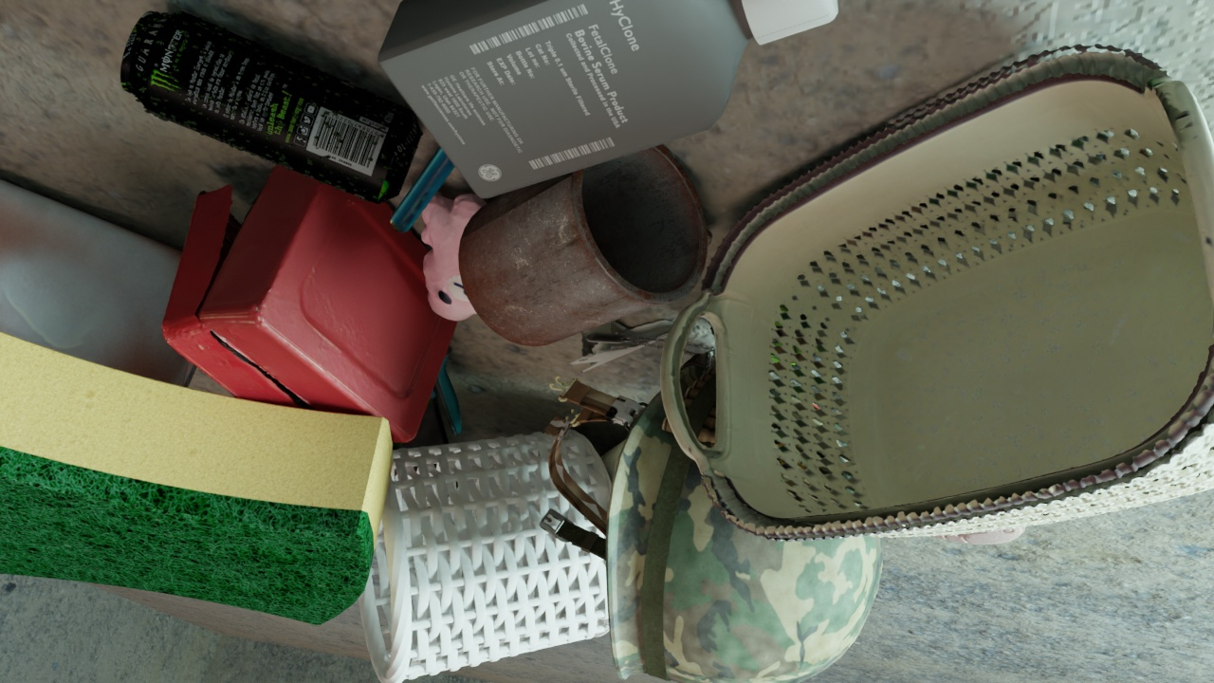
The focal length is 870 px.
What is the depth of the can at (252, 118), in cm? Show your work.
Edge pixels: (124, 46), (413, 160)
True size ~ 15.6 cm
Size in the image = sqrt((413 - 124)**2 + (160 - 46)**2) = 311 px
Depth = focal length * true size / size in the image = 870 * 15.6 / 311 = 43.6 cm
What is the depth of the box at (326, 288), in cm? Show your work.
Edge pixels: (181, 256), (453, 336)
True size ~ 17.6 cm
Size in the image = sqrt((453 - 181)**2 + (336 - 256)**2) = 284 px
Depth = focal length * true size / size in the image = 870 * 17.6 / 284 = 53.9 cm
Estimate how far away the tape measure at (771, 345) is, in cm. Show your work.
Edge pixels: (713, 333), (828, 345)
True size ~ 7.1 cm
Size in the image = sqrt((828 - 713)**2 + (345 - 333)**2) = 116 px
Depth = focal length * true size / size in the image = 870 * 7.1 / 116 = 53.2 cm
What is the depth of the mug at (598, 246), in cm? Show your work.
Edge pixels: (464, 287), (704, 214)
True size ~ 13.6 cm
Size in the image = sqrt((704 - 464)**2 + (287 - 214)**2) = 251 px
Depth = focal length * true size / size in the image = 870 * 13.6 / 251 = 47.1 cm
